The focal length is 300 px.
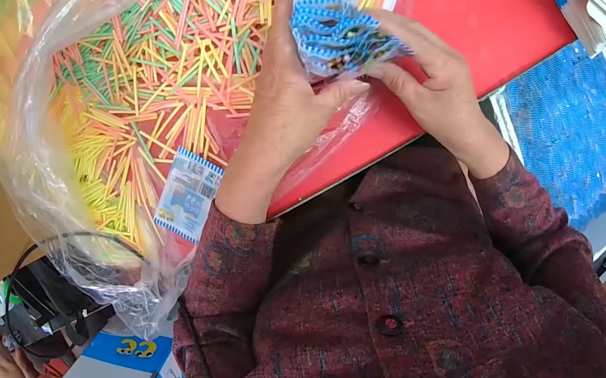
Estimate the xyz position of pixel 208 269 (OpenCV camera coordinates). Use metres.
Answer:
(-0.092, 0.079, 0.273)

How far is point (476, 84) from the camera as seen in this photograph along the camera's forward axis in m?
0.27

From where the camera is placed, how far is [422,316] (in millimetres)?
200

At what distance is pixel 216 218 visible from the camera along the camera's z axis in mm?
264

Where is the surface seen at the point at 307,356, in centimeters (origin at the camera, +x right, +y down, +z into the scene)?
(0.2, 12.6, 19.7)

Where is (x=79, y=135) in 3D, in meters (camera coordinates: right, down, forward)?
(-0.293, -0.063, 0.303)

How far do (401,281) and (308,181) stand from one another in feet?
0.46

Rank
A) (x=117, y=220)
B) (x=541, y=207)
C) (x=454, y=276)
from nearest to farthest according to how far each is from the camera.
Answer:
(x=454, y=276) < (x=541, y=207) < (x=117, y=220)

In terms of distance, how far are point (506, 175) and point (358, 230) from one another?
0.16m

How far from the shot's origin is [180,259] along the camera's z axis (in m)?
0.35

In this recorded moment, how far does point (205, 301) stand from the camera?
0.917 feet

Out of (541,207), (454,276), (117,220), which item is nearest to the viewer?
(454,276)

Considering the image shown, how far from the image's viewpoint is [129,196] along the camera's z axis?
0.33 meters

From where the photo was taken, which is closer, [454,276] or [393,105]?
[454,276]

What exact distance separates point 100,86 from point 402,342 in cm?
41.5

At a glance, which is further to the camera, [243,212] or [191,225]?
[191,225]

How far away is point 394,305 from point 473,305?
0.210 ft

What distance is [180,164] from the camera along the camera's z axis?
316mm

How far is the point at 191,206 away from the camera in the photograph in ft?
1.09

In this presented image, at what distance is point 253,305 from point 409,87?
0.26m

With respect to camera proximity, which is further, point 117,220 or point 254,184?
point 117,220

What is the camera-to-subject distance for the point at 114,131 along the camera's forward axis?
0.31m

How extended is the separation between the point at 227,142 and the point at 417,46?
0.21 meters
